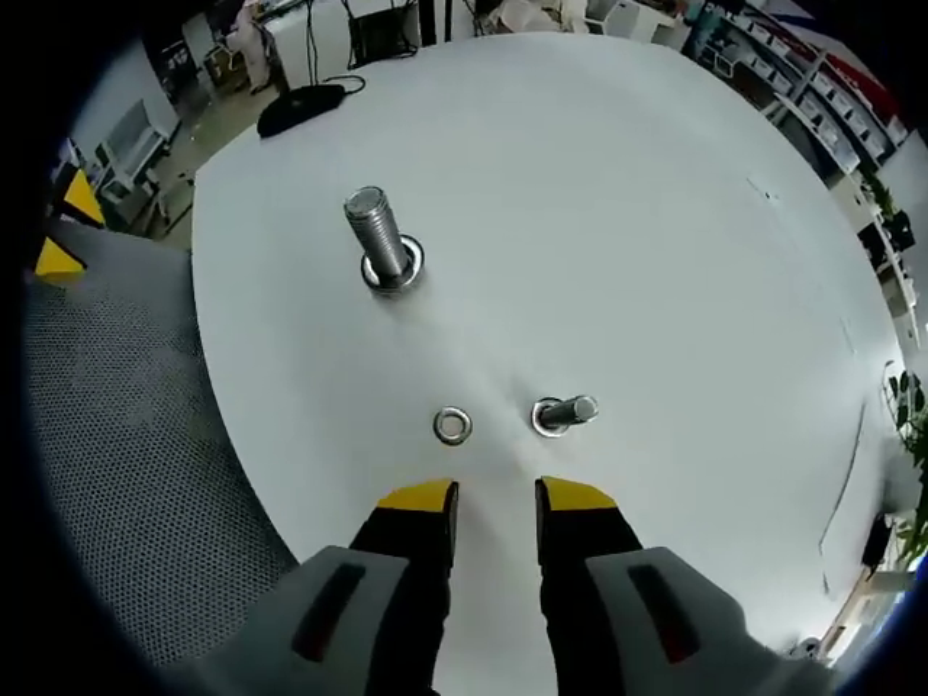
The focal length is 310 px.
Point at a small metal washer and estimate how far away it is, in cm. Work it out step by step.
Location: (450, 413)
Opposite edges: (438, 412), (465, 438)
Size in pixels = √((465 - 438)² + (438 - 412)²) = 37 px
Real size ≈ 1.9 cm
Distance from the camera = focal length · real size / size in pixels = 310 · 1.9 / 37 = 15.9 cm
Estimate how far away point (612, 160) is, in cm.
21.4
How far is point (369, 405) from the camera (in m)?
0.15
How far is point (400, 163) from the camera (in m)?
0.20
